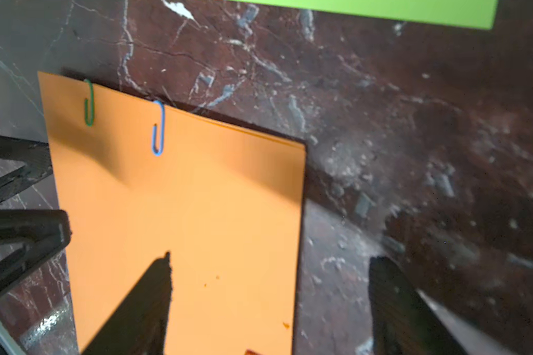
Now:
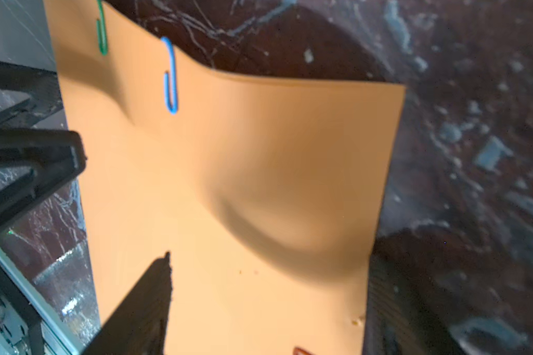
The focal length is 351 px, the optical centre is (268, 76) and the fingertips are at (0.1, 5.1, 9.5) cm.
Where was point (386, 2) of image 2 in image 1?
[289, 97]
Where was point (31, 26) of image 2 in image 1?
[35, 100]
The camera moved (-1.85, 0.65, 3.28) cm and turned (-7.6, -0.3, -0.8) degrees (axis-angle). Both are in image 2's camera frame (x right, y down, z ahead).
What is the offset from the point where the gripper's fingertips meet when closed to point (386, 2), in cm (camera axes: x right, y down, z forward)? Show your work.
In image 1: (289, 97)
Lens distortion: small
Corrected for the turn = (289, 97) rotated by (7.6, 0.3, 0.8) degrees = (291, 51)
Shift in x = 291 - 386 = -95 px
Pixels from centre = 291 - 268 = 23 px
Depth = (focal length × move right - pixels from centre × move ahead) / shift = (351 × (-1.85) - 23 × 3.28) / (-95) = (-649.35 - 75.44) / (-95) = -724.79 / (-95) = 7.6 cm
Right of the camera = (x - centre x) × depth / focal length = (386 - 268) × 7.6 / 351 = 2.6 cm
Down from the camera = (y - centre y) × depth / focal length = (2 - 76) × 7.6 / 351 = -1.6 cm
From the fingertips = (right, down, depth) - fingertips = (2.6, -1.6, 7.6) - (0.1, 5.1, 9.5) = (2.5, -6.7, -1.9) cm
Would the fingertips close on that exact spot? no
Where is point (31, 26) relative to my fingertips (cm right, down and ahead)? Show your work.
In image 1: (35, 100)
Lens distortion: small, but non-square pixels can throw off triangulation
Depth by eye ≈ 16.4 cm
Right of the camera = (x - centre x) × depth / focal length = (31 - 268) × 16.4 / 351 = -11.1 cm
Down from the camera = (y - centre y) × depth / focal length = (26 - 76) × 16.4 / 351 = -2.3 cm
From the fingertips = (right, down, depth) - fingertips = (-11.1, -2.3, 16.4) - (0.1, 5.1, 9.5) = (-11.2, -7.4, 6.9) cm
Would the fingertips close on that exact spot? no
